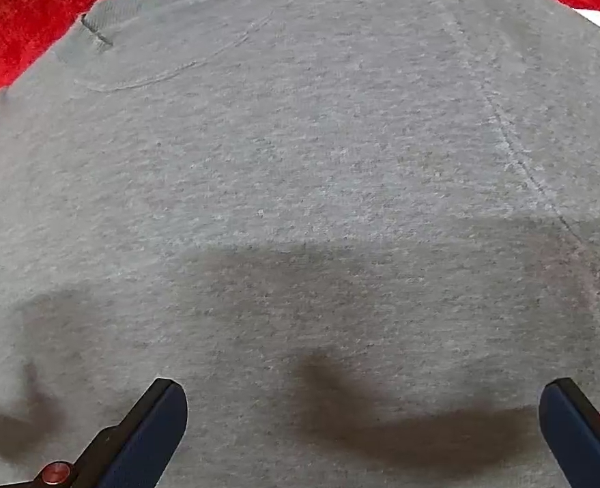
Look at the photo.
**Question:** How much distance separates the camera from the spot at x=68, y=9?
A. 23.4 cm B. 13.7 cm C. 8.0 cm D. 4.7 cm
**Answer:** A

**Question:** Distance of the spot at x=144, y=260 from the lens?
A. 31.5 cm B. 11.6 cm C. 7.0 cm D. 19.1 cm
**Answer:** D

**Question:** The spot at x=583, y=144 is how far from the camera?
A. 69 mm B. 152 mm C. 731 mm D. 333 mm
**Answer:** B

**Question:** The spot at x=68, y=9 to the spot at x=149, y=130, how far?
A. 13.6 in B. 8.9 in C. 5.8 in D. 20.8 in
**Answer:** C

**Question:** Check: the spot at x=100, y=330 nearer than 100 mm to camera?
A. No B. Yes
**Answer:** A

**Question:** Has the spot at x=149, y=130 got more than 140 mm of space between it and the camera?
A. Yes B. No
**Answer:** A

